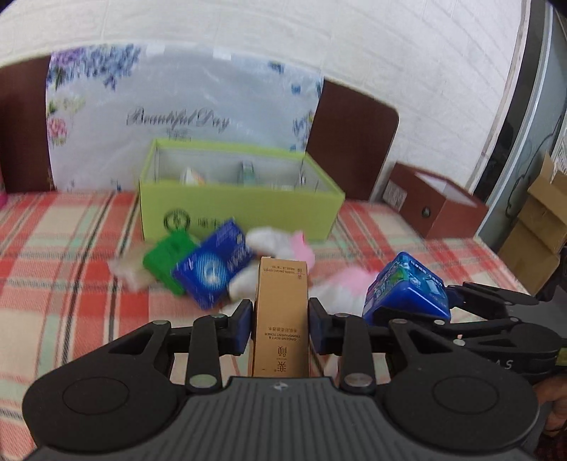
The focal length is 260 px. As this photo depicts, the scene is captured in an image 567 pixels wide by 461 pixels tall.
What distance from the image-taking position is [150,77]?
312 mm

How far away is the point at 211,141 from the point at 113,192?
7.71 inches

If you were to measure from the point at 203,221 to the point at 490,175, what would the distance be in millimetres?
1213

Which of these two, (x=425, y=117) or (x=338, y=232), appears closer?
(x=338, y=232)

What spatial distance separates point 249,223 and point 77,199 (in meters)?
0.305

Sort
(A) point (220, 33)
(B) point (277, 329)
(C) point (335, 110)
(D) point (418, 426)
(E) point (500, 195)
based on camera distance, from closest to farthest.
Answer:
(D) point (418, 426) < (B) point (277, 329) < (A) point (220, 33) < (C) point (335, 110) < (E) point (500, 195)

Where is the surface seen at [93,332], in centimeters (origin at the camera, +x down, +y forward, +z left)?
(9.1, 20.2, 18.6)

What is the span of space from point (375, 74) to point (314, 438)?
0.588 meters

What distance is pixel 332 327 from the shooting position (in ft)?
0.344

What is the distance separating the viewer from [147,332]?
90 millimetres

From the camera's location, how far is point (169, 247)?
0.923 ft

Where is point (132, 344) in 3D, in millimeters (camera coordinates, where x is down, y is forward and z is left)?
(39, 83, 56)

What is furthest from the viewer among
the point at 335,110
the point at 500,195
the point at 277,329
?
the point at 500,195

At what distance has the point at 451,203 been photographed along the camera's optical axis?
47.4cm

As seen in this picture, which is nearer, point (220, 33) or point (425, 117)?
point (220, 33)

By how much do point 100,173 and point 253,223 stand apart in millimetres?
297

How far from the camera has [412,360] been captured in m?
0.064

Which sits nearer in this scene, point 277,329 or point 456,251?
point 277,329

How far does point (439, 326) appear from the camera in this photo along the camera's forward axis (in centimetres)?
13.4

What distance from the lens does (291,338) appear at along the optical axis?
0.427 feet

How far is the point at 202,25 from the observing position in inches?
11.89

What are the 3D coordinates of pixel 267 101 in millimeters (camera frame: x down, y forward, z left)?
(-235, 403, 22)

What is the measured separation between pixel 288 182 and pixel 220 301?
0.299 m
